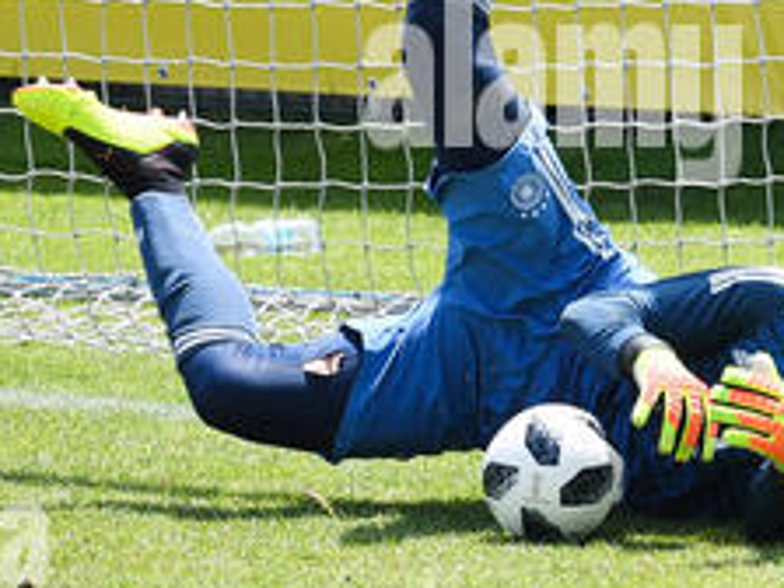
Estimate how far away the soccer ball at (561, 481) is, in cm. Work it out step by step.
Edge pixels: (480, 472), (623, 472)
Actual size ~ 29.4 cm
Size in pixels = 623 - 480 = 143 px
Focal length ~ 4890 px
Depth = focal length * actual size / size in pixels = 4890 * 29.4 / 143 = 1005.4 cm
